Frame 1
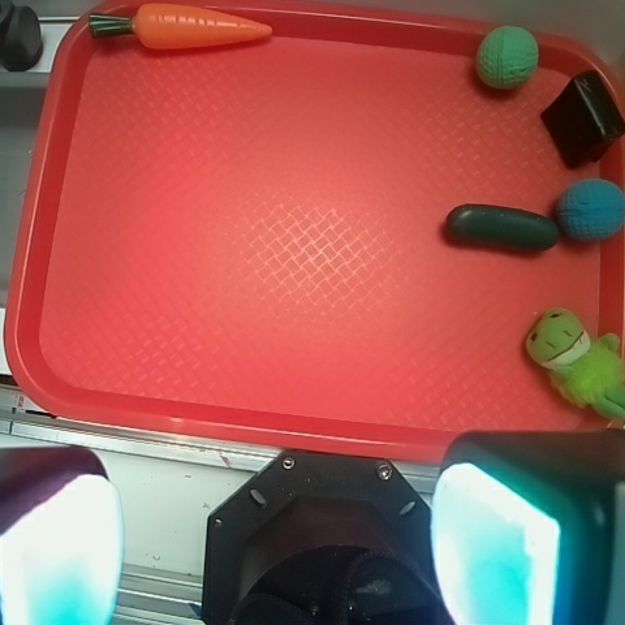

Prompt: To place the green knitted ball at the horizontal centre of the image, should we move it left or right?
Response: left

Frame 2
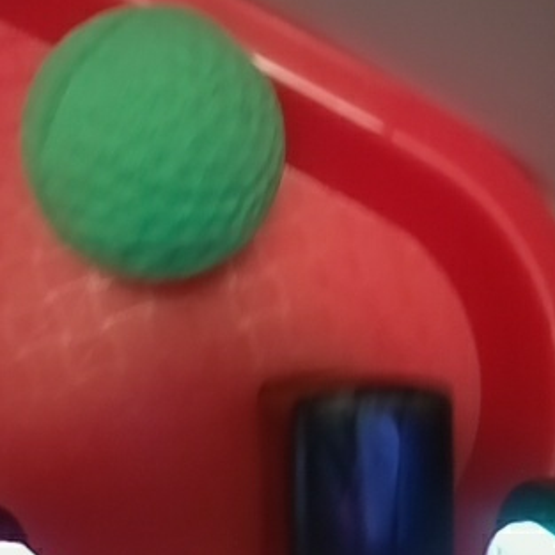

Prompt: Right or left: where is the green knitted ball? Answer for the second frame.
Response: left

